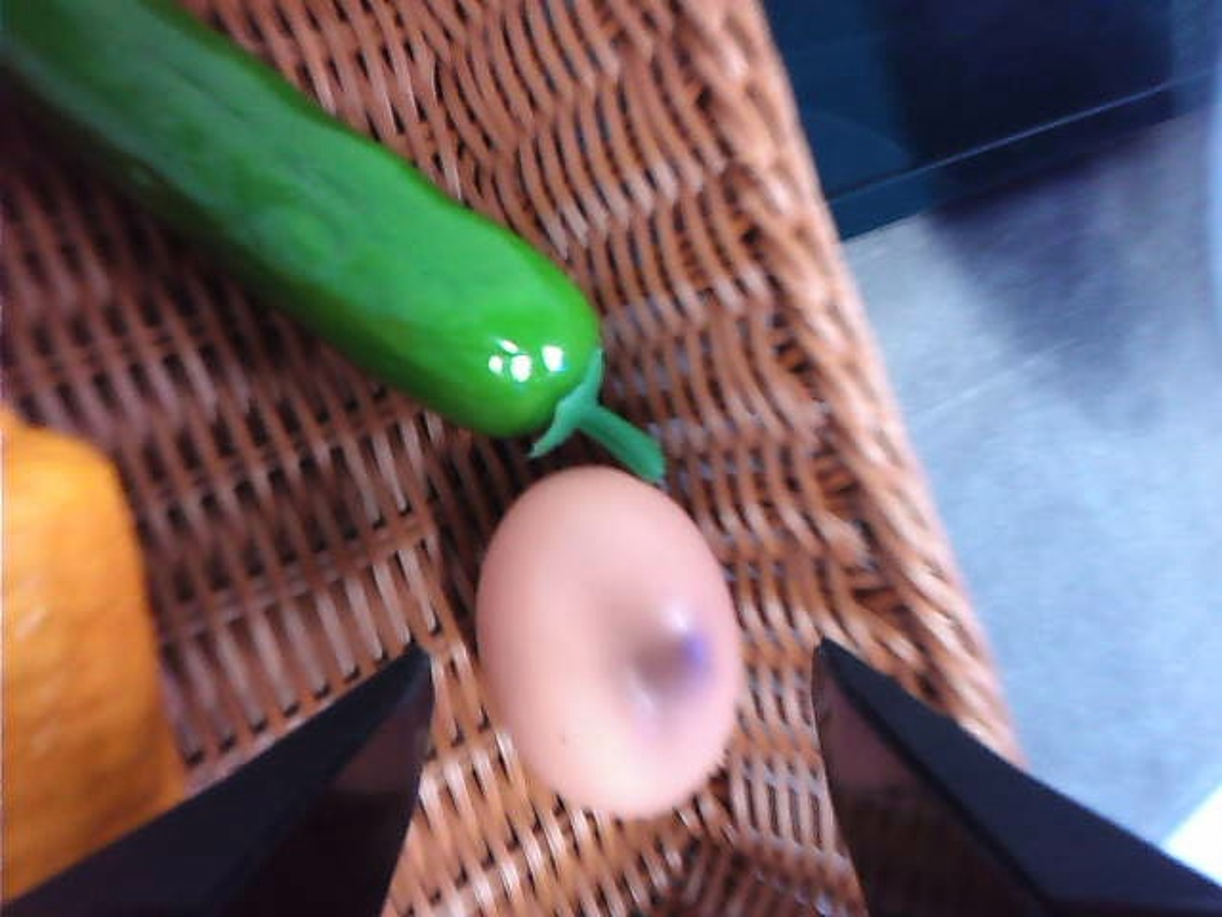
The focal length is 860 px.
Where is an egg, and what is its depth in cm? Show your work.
Pixel: (608, 640)
Endpoints: (577, 469), (642, 819)
Size in the image = √((642 - 577)² + (819 - 469)²) = 356 px
Physical size ≈ 5.8 cm
Depth = focal length × physical size / size in the image = 860 × 5.8 / 356 = 14.0 cm
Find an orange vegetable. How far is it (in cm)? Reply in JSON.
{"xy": [67, 652], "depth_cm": 10.1}
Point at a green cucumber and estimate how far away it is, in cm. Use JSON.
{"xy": [316, 213], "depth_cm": 12.9}
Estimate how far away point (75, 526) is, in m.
0.104
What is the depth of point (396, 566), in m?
0.161
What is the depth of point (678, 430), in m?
0.161
